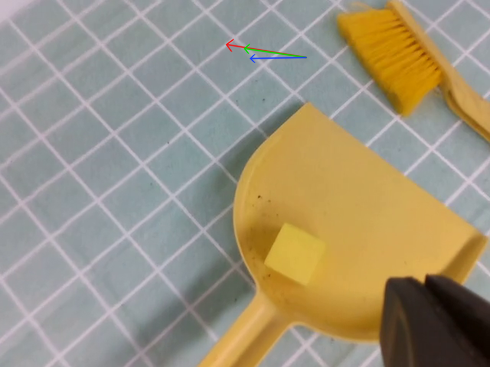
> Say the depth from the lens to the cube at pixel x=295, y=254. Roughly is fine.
14 in
